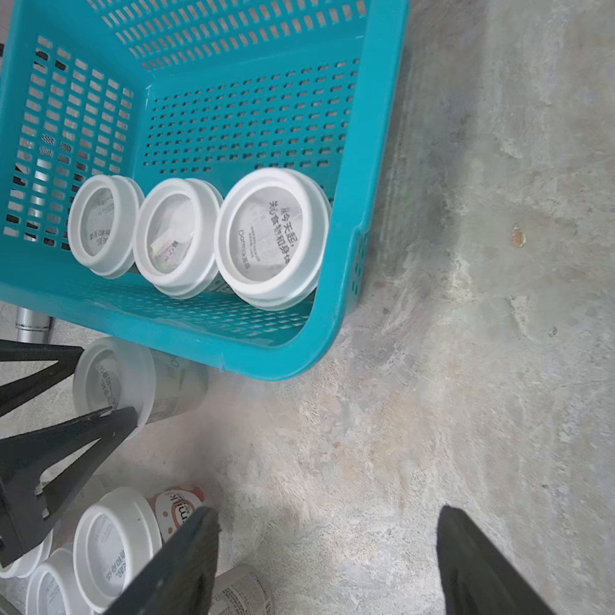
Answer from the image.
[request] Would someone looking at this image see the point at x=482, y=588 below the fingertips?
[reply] Yes.
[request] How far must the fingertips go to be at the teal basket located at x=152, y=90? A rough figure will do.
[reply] 17 inches.
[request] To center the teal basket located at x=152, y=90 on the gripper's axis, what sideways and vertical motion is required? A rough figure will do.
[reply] Left 7 inches, up 5 inches.
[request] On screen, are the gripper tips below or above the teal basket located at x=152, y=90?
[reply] Below.
